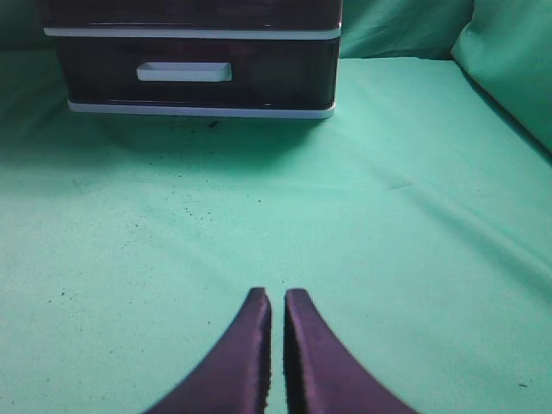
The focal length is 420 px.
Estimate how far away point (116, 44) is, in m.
0.46
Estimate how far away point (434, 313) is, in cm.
25.6
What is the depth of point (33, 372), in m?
0.23
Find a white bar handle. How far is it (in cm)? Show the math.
Position in the image: (183, 72)
Endpoints: (136, 72), (231, 72)
Size in pixels = 231 - 136 = 95 px
Actual size: about 9.8 cm
Depth = focal length * actual size / size in pixels = 420 * 9.8 / 95 = 43.3 cm
